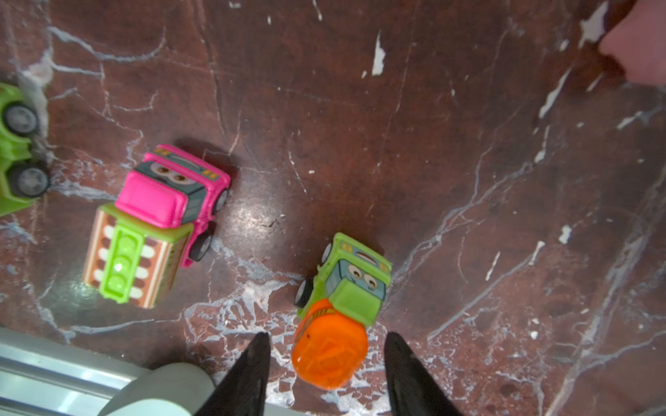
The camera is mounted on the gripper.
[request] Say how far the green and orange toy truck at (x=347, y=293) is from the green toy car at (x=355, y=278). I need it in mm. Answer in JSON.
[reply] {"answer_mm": 6}
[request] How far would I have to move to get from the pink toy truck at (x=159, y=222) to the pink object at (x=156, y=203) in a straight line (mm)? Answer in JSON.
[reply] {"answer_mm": 6}
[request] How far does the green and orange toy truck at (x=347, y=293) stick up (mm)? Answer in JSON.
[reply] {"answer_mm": 37}
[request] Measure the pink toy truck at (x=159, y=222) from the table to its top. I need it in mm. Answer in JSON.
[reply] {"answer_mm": 34}
